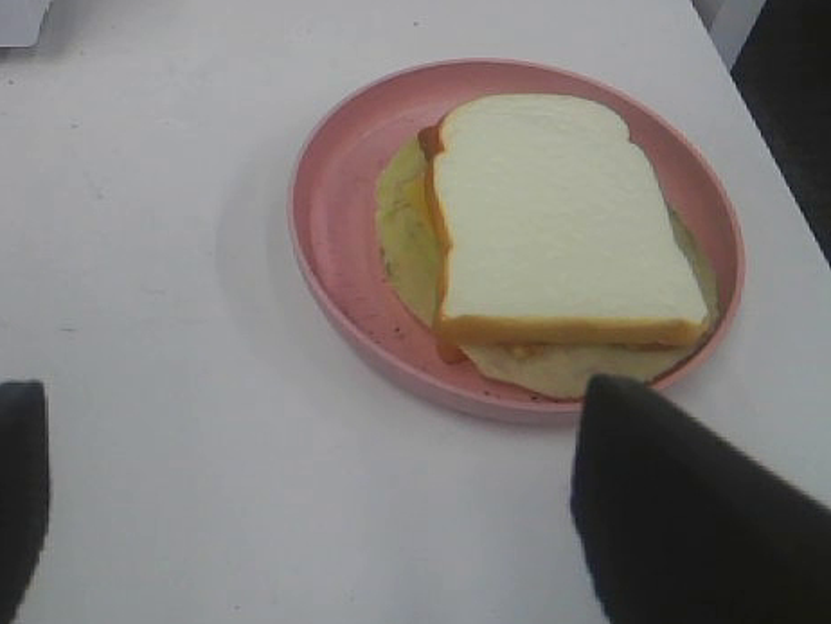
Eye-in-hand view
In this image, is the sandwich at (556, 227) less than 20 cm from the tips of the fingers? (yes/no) No
